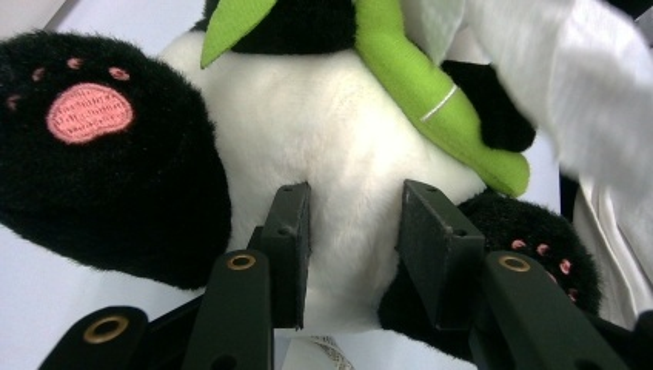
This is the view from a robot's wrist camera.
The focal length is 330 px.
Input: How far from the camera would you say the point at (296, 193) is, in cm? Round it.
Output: Depth: 10 cm.
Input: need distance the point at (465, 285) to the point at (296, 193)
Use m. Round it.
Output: My estimate is 0.05 m.
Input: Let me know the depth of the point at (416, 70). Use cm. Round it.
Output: Roughly 12 cm.
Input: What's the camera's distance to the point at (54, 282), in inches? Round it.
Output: 7 in, roughly.
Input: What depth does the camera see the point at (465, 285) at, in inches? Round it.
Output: Around 3 in.
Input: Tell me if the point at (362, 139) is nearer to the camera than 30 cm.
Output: yes
